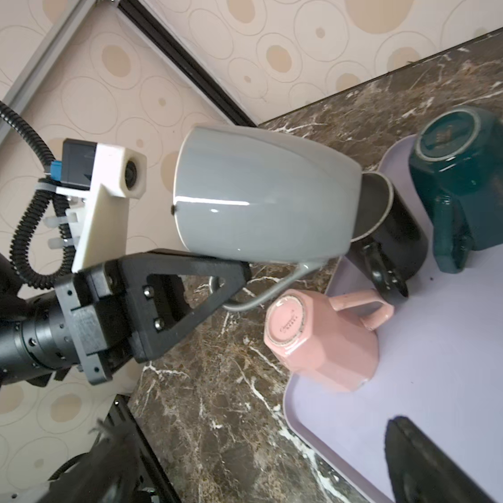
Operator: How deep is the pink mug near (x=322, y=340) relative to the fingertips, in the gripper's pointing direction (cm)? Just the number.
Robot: 14.5
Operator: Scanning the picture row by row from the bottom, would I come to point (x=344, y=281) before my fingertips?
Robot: no
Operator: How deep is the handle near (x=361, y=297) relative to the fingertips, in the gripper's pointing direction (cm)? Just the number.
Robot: 18.0
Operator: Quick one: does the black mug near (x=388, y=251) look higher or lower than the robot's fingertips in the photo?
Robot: higher
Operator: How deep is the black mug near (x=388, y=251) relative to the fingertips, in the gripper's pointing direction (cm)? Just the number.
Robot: 20.0
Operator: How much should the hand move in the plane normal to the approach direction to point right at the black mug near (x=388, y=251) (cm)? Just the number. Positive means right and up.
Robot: [12.2, -3.3]
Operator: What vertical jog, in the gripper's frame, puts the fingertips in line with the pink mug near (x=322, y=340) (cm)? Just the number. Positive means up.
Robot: -8.9
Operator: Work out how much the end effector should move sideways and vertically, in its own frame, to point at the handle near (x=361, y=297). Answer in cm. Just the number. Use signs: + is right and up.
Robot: [9.5, -7.0]
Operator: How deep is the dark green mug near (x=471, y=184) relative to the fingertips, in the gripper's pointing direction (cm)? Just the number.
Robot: 17.3
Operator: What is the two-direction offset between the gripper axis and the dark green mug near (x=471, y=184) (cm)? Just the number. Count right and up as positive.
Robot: [16.6, 3.3]
